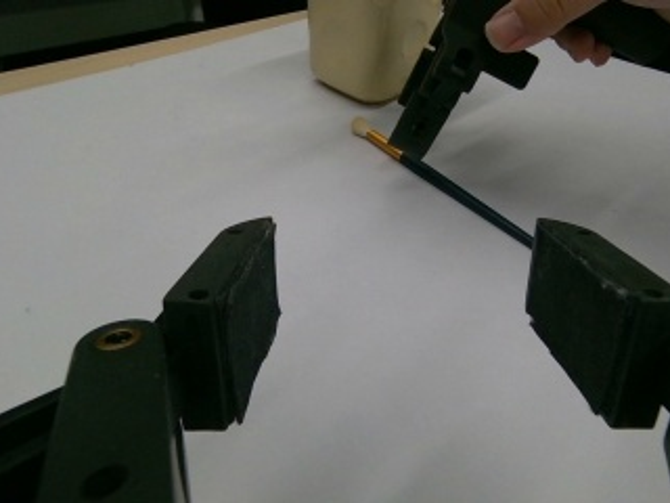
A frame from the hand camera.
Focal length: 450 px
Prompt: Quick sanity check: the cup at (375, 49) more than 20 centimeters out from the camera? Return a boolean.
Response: True

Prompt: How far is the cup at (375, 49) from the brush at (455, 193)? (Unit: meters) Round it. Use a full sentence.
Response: As the crow flies, the cup at (375, 49) to the brush at (455, 193) is 0.13 meters.

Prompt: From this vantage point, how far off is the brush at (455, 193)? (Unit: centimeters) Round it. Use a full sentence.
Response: Seen from the camera, the brush at (455, 193) lies at a depth of 27 centimeters.

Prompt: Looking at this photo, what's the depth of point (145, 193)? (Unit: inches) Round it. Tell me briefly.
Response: The camera sees point (145, 193) at a depth of 11 inches.

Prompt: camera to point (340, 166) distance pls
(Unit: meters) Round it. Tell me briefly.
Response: Point (340, 166) sits 0.29 meters from the camera.

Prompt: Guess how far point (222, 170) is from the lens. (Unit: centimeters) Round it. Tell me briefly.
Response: The camera is separated from point (222, 170) by 29 centimeters.

